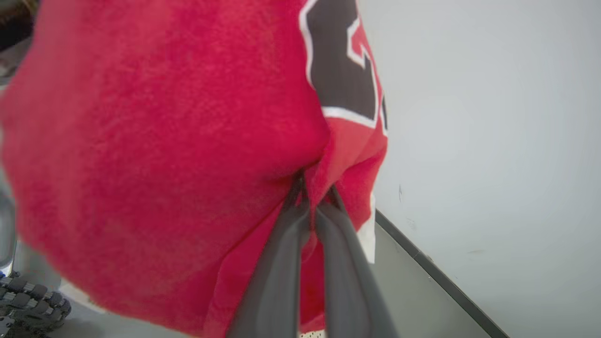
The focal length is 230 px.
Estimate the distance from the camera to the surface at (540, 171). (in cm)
48.7
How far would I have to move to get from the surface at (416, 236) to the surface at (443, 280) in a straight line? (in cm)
15.4
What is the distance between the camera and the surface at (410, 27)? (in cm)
65.8
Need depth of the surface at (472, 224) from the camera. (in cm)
62.2
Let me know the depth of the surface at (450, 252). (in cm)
68.5
